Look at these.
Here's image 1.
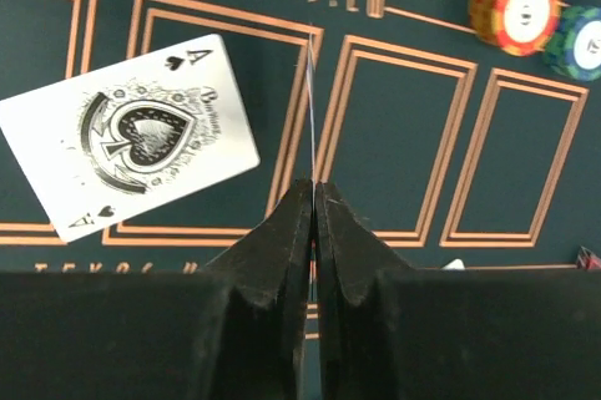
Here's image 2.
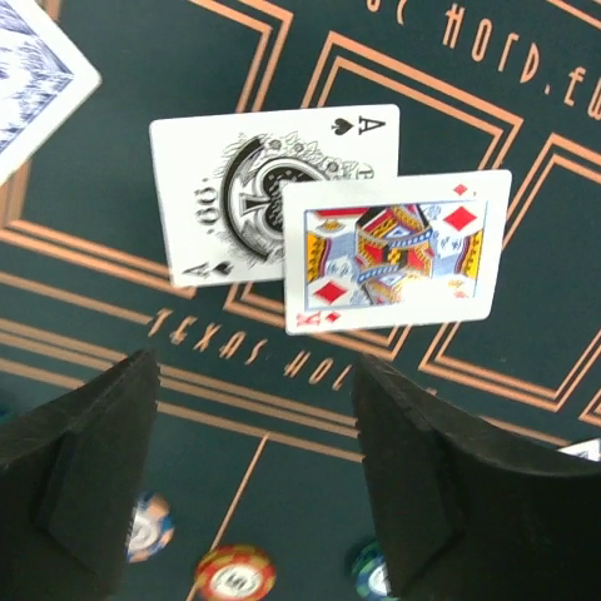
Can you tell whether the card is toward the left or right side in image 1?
left

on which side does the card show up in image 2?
right

